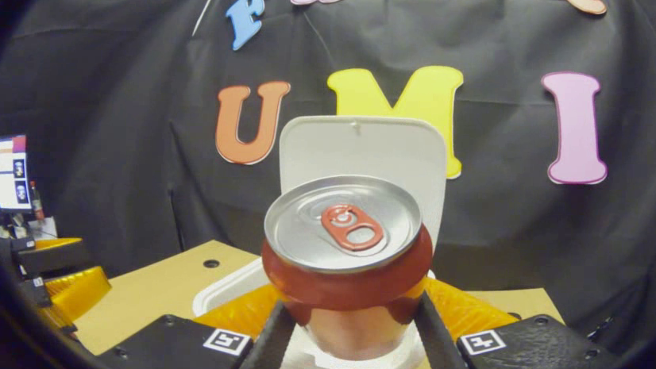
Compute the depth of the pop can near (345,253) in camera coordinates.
79 mm
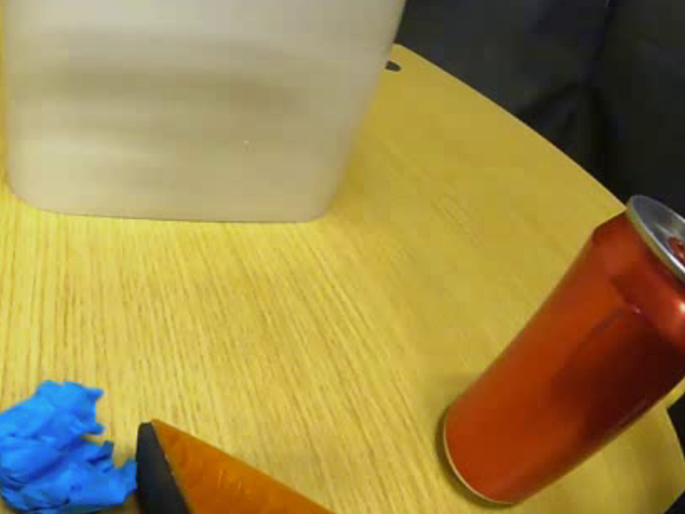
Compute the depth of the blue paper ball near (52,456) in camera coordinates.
115 mm
